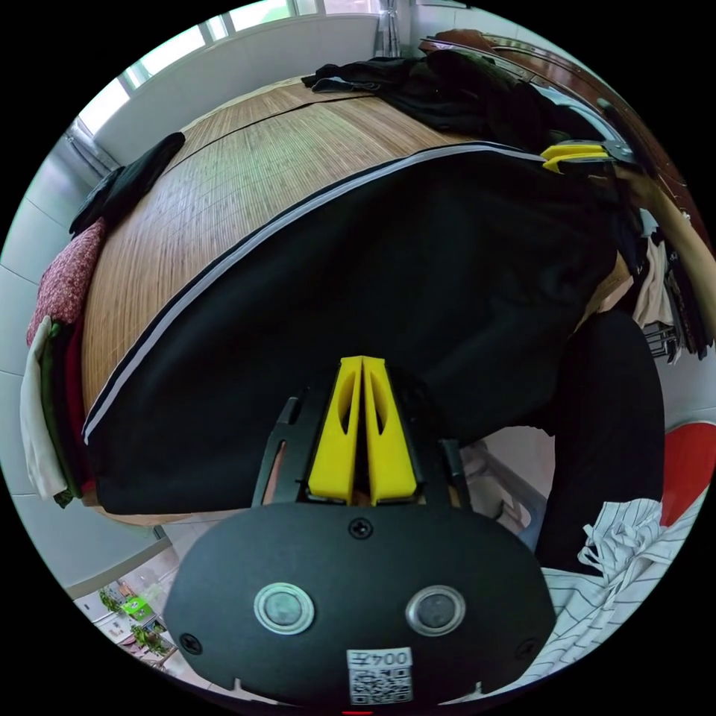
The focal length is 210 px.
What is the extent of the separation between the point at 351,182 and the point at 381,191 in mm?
44

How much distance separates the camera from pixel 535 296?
21.9 cm

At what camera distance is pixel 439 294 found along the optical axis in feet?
0.761

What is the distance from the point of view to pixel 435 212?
244 mm

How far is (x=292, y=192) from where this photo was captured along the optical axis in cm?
30.5

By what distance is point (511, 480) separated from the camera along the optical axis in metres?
0.585

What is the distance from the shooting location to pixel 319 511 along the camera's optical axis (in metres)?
0.050

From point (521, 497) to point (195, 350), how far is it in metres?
0.870

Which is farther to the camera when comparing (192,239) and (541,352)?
(192,239)

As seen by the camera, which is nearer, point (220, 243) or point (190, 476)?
point (190, 476)

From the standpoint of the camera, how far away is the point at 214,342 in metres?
0.228

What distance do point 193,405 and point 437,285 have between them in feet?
1.156

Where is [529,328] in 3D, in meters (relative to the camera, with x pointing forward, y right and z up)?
(0.210, 0.210, 0.047)

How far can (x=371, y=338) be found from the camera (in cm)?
23.3

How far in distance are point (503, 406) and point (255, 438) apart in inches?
11.24

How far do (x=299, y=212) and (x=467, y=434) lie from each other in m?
0.334

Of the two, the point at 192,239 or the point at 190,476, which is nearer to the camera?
the point at 190,476

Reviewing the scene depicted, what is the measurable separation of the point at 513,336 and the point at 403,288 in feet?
0.478

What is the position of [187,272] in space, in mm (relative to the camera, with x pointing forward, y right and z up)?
(286, -323, 174)

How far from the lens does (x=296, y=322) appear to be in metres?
0.234

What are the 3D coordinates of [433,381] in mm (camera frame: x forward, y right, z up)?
(212, 75, -16)
